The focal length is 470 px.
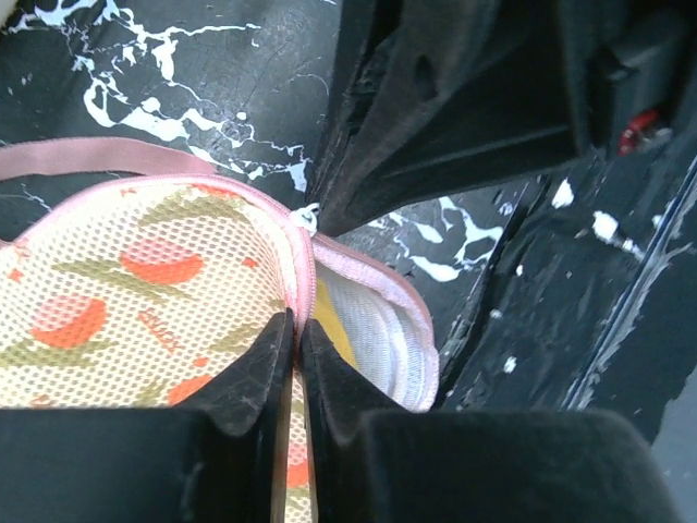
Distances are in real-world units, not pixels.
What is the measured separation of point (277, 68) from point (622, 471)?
0.23 metres

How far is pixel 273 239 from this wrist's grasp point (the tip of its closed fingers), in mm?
28

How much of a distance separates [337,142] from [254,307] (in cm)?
6.6

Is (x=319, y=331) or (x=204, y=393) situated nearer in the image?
(x=204, y=393)

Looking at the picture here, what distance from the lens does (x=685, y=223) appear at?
26.9 cm

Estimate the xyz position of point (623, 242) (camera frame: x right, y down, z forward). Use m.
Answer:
(0.147, -0.010, 0.266)

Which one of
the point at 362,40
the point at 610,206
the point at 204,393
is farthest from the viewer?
the point at 610,206

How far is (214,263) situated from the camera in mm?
160

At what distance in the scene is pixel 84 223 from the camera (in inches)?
6.30

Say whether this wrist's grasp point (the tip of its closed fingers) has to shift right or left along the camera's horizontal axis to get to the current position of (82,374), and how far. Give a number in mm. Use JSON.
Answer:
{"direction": "left", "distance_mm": 87}

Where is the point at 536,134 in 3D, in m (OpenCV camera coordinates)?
(0.045, -0.030, 0.117)

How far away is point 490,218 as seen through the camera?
0.822 ft

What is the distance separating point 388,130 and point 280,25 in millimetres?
152

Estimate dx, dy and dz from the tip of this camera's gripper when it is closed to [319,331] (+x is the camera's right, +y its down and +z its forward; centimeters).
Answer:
(0.9, -0.2, -2.5)

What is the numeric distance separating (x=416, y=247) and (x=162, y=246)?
0.13m

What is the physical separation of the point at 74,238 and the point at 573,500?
17.6cm

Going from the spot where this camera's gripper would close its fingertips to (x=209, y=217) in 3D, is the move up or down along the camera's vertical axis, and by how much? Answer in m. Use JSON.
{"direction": "up", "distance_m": 0.035}

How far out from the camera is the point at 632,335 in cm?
26.8

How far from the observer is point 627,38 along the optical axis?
86 millimetres

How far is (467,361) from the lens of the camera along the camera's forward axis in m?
0.26

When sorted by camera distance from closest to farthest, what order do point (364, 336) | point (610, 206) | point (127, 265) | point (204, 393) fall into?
point (204, 393) < point (127, 265) < point (364, 336) < point (610, 206)

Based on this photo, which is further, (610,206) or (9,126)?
(610,206)

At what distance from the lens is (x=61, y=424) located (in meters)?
0.03

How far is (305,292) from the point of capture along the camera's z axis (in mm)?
144

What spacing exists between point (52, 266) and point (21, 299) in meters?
0.02

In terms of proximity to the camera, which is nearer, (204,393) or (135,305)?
(204,393)

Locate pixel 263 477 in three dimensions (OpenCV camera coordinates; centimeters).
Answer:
(-1.4, 3.4, 7.3)
